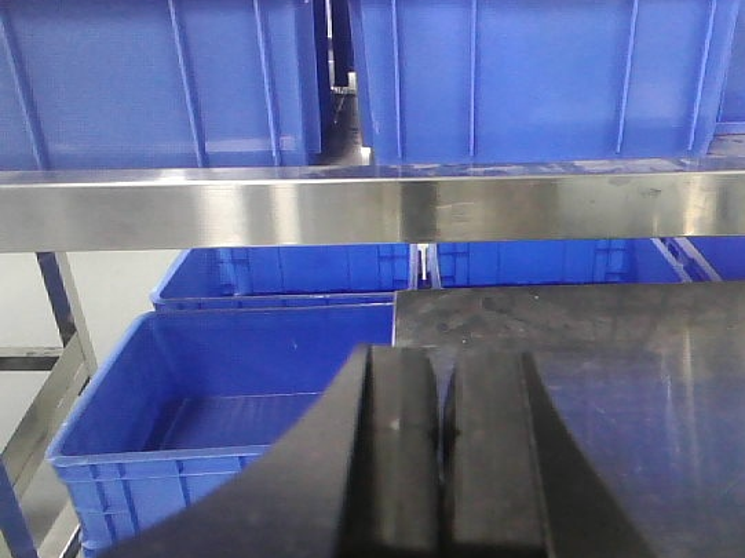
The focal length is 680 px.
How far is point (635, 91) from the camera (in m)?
0.606
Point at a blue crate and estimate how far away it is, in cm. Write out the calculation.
Location: (493, 62)
Edge pixels: (355, 57), (727, 57)
Apparent size = 727 - 355 = 372 px
True size: about 32.4 cm
Depth = focal length * true size / apparent size = 680 * 32.4 / 372 = 59.2 cm
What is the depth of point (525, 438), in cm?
8.9
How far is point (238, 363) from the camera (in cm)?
111.7
